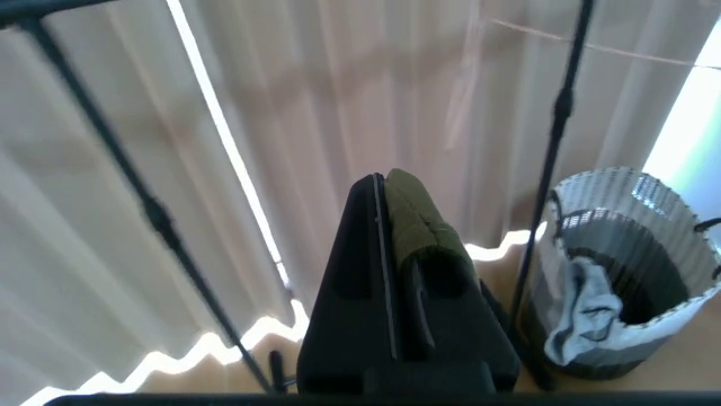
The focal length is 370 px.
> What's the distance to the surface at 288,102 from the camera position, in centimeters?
approximately 81.1 centimeters
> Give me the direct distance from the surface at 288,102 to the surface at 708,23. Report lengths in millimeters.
approximately 1153 millimeters
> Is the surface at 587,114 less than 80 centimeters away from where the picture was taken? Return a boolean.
false
